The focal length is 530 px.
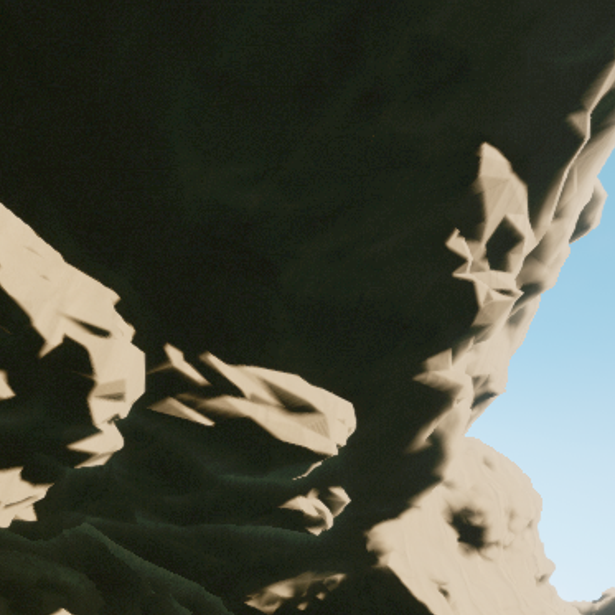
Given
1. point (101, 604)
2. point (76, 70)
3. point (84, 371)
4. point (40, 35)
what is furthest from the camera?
point (101, 604)

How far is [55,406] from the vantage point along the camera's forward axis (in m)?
11.5

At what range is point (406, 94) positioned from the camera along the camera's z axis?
17980 millimetres

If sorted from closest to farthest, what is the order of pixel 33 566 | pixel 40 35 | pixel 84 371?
pixel 84 371
pixel 40 35
pixel 33 566

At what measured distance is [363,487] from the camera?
22396 millimetres

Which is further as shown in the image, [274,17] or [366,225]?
[366,225]

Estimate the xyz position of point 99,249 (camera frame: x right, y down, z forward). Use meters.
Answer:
(-6.11, -1.61, 15.31)

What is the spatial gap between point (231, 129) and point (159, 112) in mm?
2211

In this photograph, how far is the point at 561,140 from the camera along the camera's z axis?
21.5 meters

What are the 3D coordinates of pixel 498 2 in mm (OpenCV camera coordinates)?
(5610, -8944, 18063)

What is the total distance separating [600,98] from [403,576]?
1908cm

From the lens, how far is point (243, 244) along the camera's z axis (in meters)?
18.4

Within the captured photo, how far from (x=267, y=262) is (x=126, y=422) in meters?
7.16

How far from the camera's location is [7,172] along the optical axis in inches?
490

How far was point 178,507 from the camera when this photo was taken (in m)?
18.4

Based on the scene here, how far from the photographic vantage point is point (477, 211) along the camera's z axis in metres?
20.0

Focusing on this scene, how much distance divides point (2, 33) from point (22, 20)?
666mm

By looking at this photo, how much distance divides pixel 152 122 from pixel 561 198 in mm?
16446

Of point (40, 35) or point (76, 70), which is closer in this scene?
point (40, 35)

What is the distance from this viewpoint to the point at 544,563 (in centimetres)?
2624

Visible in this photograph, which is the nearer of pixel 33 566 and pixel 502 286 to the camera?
pixel 33 566

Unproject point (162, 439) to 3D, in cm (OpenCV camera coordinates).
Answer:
(-471, 430, 1623)

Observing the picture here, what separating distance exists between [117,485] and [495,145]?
58.4 feet
